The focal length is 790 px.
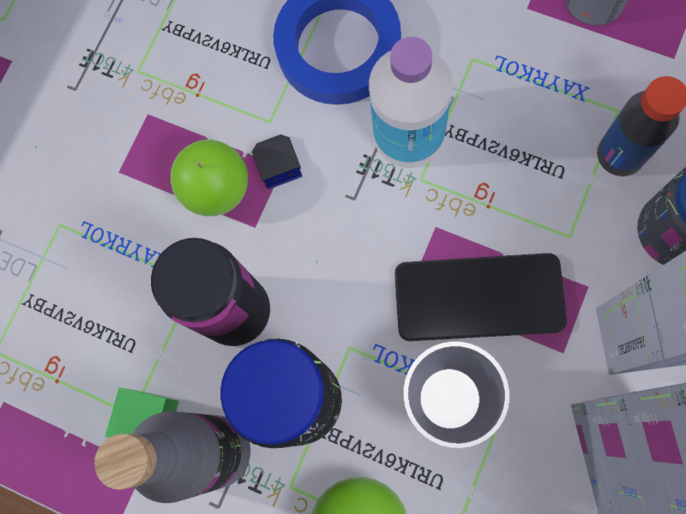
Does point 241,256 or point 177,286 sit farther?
point 241,256

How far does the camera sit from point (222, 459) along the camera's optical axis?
0.560 m

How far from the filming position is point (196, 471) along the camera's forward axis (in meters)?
0.515

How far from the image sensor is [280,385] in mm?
529

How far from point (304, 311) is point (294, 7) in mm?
278

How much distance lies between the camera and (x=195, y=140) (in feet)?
2.392

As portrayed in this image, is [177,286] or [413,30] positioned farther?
[413,30]

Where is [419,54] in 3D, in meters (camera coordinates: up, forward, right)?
(0.145, 0.567, 0.055)

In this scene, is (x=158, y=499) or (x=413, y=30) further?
(x=413, y=30)

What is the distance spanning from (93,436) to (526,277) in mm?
392

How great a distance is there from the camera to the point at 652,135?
60.4 centimetres

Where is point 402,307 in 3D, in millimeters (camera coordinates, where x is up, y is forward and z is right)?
(-43, 673, 51)

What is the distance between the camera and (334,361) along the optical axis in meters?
0.676

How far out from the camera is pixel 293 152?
71.0cm

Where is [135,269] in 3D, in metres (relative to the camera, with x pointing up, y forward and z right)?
(-0.011, 0.706, -0.184)

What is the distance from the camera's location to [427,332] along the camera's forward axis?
0.667 metres

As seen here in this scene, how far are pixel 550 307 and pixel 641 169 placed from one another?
0.150 metres

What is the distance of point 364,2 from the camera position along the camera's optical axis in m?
0.720

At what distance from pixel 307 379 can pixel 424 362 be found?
0.116 metres

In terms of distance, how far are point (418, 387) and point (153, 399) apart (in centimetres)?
21.3

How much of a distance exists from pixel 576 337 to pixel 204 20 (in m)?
0.448
